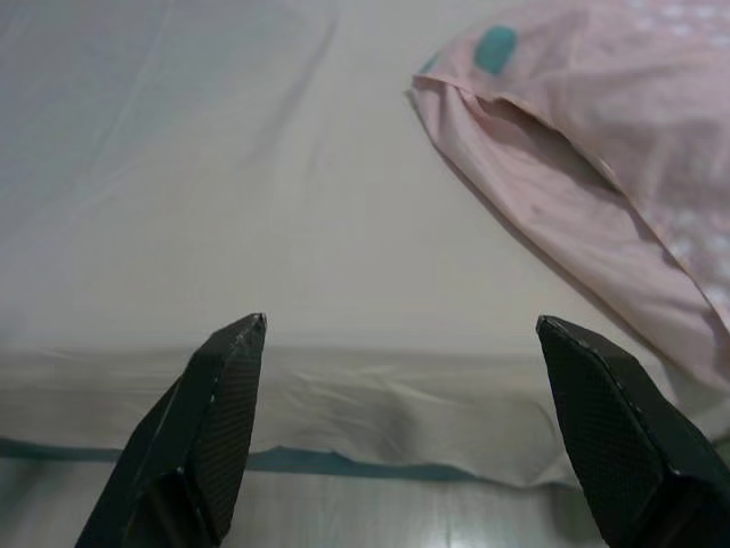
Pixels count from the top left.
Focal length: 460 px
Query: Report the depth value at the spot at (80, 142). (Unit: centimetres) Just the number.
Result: 55.8
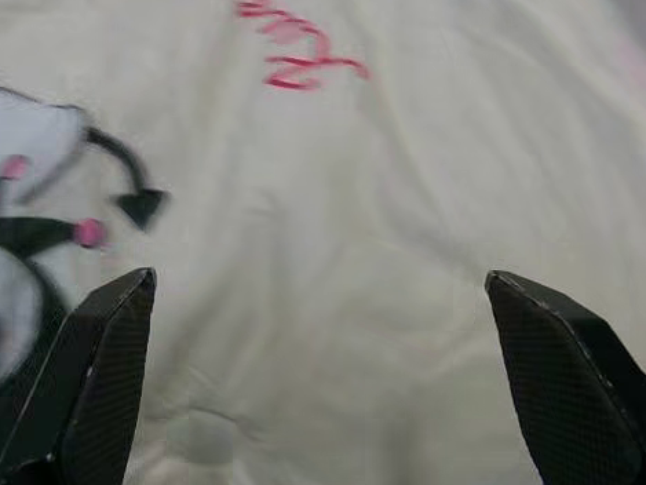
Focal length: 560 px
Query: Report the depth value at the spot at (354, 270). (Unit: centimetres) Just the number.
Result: 23.7
